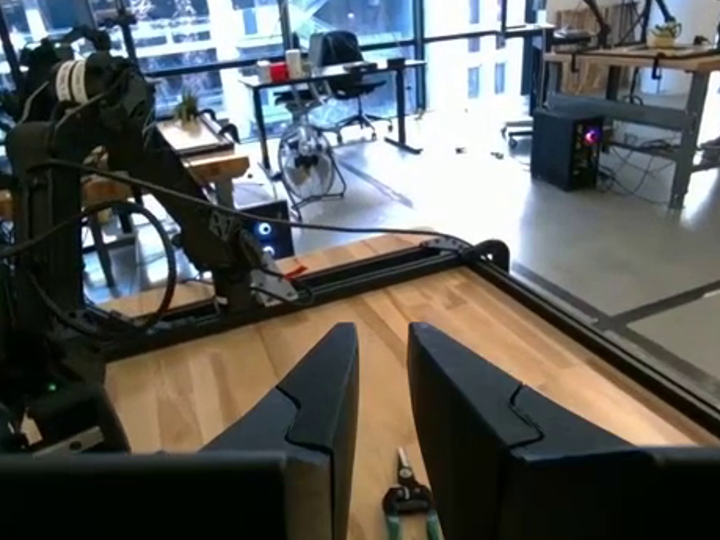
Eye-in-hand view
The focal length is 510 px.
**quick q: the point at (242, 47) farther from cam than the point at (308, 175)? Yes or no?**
yes

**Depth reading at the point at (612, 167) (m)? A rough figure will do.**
3.6 m

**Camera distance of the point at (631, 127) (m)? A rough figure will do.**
3.4 m

